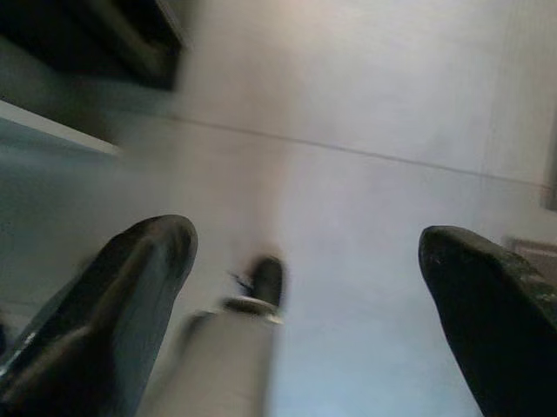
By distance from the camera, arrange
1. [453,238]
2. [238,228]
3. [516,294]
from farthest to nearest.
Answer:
[238,228]
[453,238]
[516,294]

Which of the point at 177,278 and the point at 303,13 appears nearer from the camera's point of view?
the point at 177,278

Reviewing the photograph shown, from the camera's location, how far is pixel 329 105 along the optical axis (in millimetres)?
642

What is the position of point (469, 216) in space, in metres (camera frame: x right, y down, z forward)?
(0.353, 0.022, 0.652)

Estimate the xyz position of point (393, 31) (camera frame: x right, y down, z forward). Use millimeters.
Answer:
(209, -316, 640)

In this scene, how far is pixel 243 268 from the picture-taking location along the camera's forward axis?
0.620 m

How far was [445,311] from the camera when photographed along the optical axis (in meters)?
0.087

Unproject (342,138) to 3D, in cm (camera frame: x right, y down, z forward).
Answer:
(11.6, -12.1, 64.5)

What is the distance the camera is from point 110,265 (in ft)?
0.218

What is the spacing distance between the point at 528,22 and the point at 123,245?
2.674 ft

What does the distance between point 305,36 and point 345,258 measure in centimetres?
41.3

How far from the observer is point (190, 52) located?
63.2cm

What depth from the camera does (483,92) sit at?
64.6 centimetres

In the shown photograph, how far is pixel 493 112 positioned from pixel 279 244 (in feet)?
1.528

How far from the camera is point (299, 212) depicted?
0.638 metres

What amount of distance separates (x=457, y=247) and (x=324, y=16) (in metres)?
0.660

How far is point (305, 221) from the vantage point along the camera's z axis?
63.8 cm

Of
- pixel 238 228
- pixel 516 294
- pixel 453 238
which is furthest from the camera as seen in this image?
pixel 238 228

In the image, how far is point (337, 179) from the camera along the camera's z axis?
643 millimetres

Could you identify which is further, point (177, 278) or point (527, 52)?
point (527, 52)

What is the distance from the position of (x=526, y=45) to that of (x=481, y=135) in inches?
6.99

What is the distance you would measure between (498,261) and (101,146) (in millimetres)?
657
